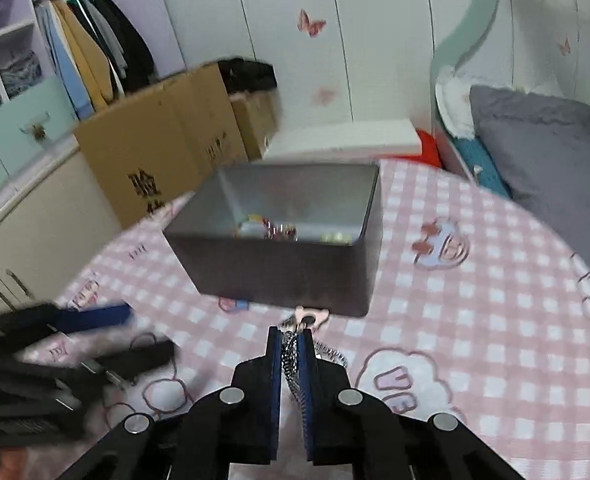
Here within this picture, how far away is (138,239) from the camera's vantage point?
13.09 inches

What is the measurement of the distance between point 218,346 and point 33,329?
0.13m

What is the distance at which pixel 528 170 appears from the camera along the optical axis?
0.63 meters

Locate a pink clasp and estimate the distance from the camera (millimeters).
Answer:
(310,319), 203 millimeters

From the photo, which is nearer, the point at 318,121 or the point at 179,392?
the point at 179,392

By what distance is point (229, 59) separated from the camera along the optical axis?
1.00 meters

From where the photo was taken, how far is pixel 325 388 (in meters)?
0.08

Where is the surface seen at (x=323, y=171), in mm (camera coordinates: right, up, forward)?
(22, 54, 238)

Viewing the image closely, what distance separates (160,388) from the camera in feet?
0.59

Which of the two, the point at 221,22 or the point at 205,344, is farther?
the point at 221,22

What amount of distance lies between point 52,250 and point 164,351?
92.9 centimetres

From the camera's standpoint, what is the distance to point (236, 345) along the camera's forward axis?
0.20 metres

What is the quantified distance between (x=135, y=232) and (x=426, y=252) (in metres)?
0.33

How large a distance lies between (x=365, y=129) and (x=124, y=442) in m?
1.35

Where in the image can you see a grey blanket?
(586, 175)

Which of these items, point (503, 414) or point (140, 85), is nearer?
point (503, 414)

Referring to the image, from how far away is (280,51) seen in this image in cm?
117.6

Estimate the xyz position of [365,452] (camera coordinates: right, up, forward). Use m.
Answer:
(0.016, -0.046, 0.055)

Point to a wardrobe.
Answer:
[15, 60]

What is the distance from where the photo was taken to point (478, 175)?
0.79 m
